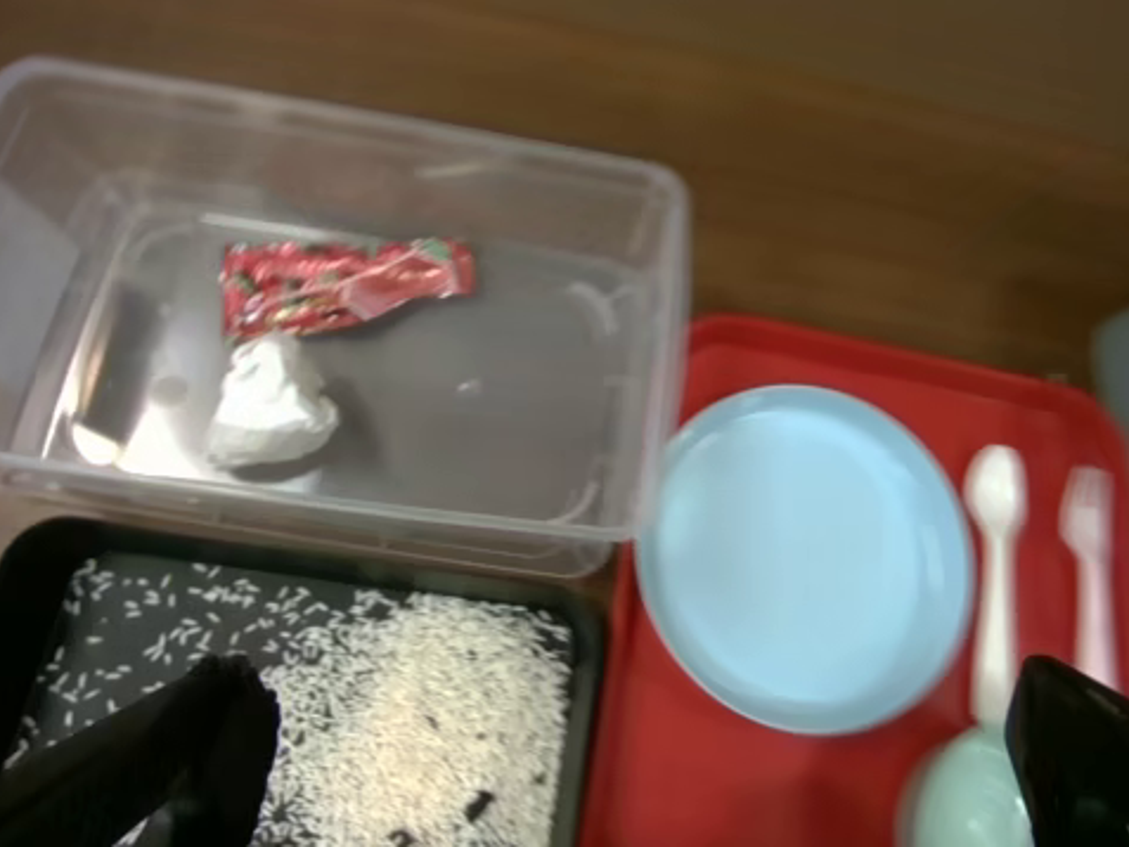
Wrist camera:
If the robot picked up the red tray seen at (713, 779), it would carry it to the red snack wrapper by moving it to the left in the frame.
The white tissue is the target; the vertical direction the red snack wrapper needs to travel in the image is down.
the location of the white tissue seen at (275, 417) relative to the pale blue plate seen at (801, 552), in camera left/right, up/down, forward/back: 10 in to the left, 3 in up and 3 in back
